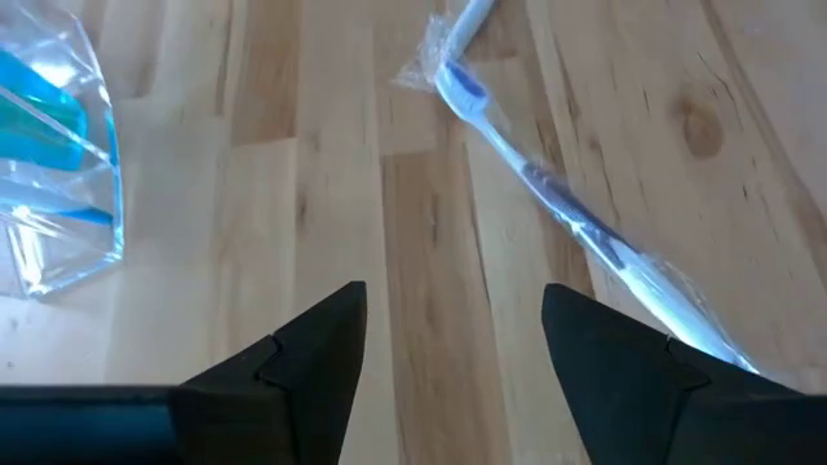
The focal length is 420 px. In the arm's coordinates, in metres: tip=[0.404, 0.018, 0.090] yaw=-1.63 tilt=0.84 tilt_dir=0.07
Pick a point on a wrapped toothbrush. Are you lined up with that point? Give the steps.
Wrapped toothbrush: at (567, 216)
Spot straight below the gripper: (465, 362)
Error right in the picture ~ 0.048 m
Error up in the picture ~ 0.057 m
Picture right, in the arm's axes = (cos(yaw), sin(yaw)) = (cos(-1.63), sin(-1.63)) = (-0.059, -0.998)
Picture up, in the arm's axes = (-sin(yaw), cos(yaw)) = (0.998, -0.059)
Move = error right * picture right + error up * picture up = 0.048 * (-0.059, -0.998) + 0.057 * (0.998, -0.059) = (0.054, -0.051) m
Goal = tip + move = (0.404, 0.018) + (0.054, -0.051) = (0.458, -0.033) m
Distance to move = sqrt(0.054**2 + (-0.051)**2) = 0.074 m
Lined up (within 0.02 m)? 0.074 >= 0.02, so no
